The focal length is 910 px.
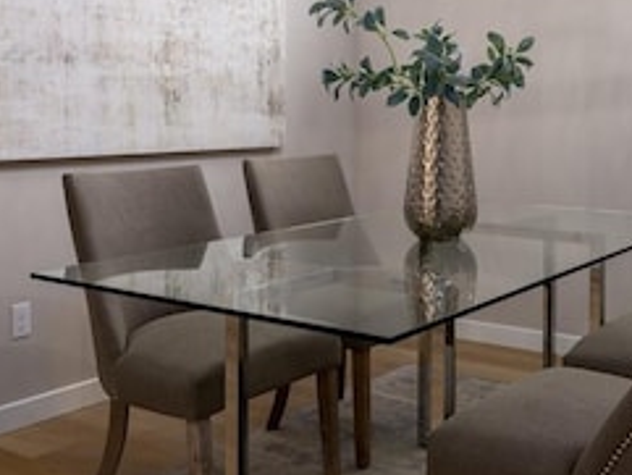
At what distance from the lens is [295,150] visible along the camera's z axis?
4.24m

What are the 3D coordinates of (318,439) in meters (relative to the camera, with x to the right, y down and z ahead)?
(0.01, 0.64, 3.06)

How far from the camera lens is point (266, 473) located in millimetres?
2802

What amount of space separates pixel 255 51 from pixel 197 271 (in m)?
2.04

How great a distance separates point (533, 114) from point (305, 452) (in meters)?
1.89

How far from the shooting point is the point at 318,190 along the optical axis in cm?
319

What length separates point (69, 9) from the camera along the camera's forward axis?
315cm

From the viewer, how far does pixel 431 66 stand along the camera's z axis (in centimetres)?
233

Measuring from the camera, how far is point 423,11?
4.27 metres

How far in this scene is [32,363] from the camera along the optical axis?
3287mm

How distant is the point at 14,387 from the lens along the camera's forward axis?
10.6ft

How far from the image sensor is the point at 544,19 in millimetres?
3891

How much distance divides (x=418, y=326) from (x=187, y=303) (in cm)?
45

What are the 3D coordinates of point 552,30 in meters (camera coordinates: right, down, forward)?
(1.04, -0.91, 3.87)

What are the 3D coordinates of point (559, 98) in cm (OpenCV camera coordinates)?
(107, -61, 390)

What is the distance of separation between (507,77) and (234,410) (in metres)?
1.16
